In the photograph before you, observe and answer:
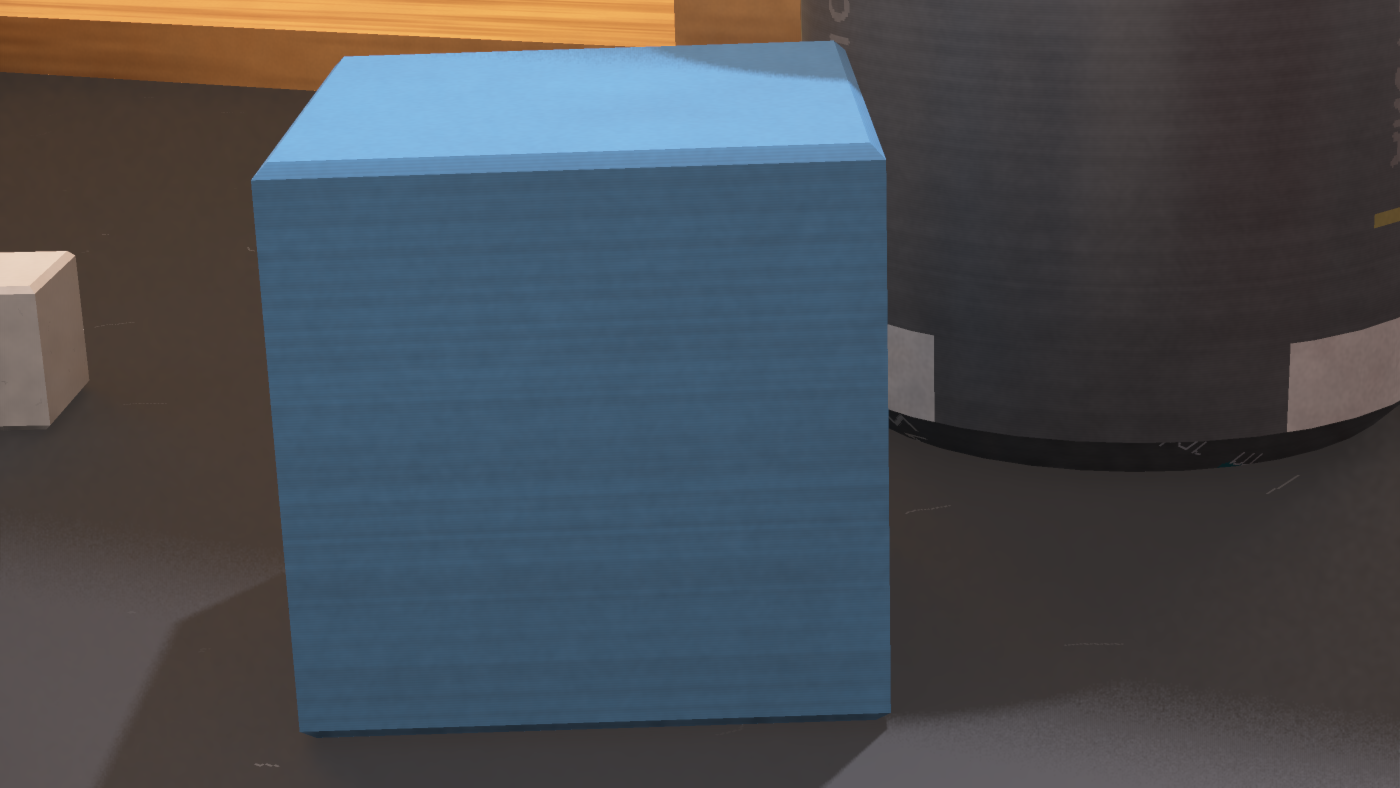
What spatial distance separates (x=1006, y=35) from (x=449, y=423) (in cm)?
9.8

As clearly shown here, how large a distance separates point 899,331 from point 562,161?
0.10m

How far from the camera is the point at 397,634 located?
246mm

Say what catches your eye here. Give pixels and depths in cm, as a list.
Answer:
- block (581,390): 23.9 cm

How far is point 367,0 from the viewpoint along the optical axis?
63.1 cm

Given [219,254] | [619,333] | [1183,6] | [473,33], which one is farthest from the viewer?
[473,33]

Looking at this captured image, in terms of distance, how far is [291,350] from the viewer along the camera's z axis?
0.24 meters

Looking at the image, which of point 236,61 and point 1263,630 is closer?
point 1263,630

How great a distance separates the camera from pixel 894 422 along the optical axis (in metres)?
0.33

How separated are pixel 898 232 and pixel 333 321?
0.10 metres

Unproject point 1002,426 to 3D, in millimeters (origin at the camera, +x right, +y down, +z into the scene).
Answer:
(39, 4, 316)

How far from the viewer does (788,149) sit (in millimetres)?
233

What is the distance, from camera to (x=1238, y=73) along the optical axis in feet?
0.98

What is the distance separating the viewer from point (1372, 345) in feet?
1.04

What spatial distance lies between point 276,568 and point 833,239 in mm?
95

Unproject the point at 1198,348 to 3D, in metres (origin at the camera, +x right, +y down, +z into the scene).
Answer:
(0.062, -0.006, 0.308)

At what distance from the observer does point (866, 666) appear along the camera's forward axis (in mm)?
248
